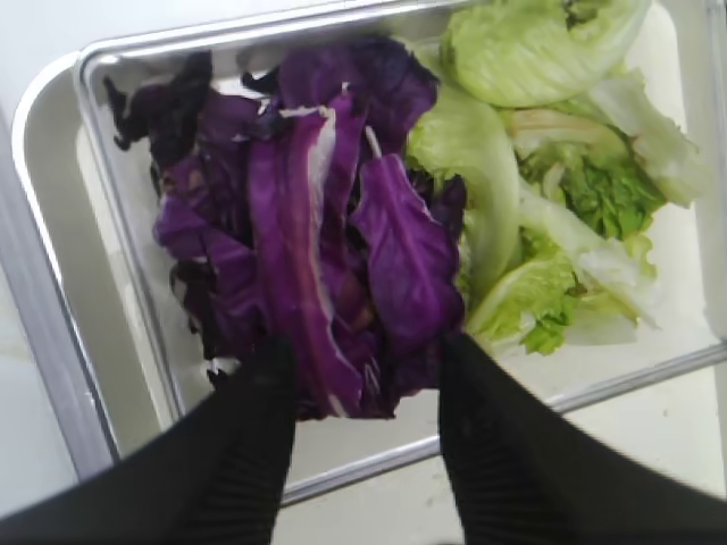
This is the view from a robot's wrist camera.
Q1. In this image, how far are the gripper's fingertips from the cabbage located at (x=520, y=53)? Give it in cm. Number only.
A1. 11.9

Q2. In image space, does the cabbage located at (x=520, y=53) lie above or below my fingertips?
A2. above

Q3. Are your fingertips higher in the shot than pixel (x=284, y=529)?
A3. yes

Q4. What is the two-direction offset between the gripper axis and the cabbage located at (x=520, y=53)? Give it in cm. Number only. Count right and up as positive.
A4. (5.0, 6.2)

